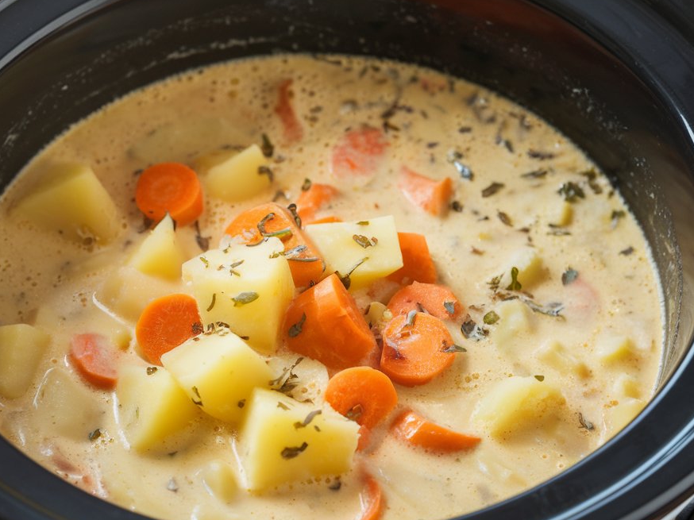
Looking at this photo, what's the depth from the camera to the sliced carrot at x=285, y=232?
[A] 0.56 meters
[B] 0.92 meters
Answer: A
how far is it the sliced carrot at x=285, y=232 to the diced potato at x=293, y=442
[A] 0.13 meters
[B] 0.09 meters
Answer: B
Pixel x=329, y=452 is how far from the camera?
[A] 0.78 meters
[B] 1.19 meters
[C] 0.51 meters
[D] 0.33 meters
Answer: C
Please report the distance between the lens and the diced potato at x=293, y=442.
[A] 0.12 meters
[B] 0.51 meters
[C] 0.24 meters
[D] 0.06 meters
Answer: B
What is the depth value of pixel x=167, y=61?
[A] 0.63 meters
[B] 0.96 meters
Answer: A
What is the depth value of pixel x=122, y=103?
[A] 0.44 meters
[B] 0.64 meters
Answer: B
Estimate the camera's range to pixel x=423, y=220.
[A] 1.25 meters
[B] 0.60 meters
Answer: B
